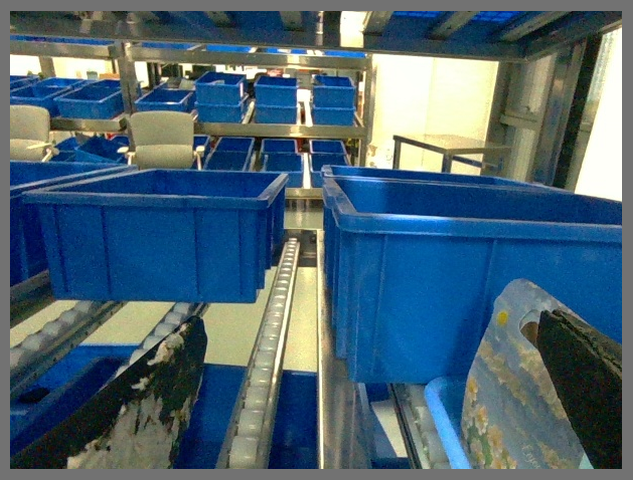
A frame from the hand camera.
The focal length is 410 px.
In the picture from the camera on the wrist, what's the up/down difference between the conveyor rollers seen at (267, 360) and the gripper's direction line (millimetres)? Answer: down: 311
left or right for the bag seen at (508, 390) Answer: right
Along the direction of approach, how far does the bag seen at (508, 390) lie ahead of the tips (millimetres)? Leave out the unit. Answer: 112
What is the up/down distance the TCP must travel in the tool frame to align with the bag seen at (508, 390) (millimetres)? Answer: down: 167
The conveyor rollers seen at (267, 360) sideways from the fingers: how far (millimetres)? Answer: left: 98
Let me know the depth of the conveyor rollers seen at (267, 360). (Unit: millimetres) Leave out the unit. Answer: 491
